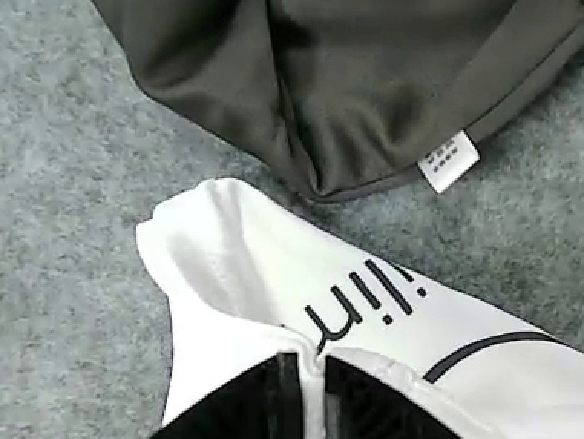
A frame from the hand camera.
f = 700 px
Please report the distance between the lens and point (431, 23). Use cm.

19.2 centimetres.

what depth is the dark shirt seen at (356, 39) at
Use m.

0.198 metres.

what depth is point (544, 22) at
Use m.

0.173 metres.

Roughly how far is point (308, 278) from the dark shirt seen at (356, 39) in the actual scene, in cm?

7.0 centimetres.

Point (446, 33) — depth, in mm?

191 millimetres.

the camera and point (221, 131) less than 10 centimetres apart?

No.

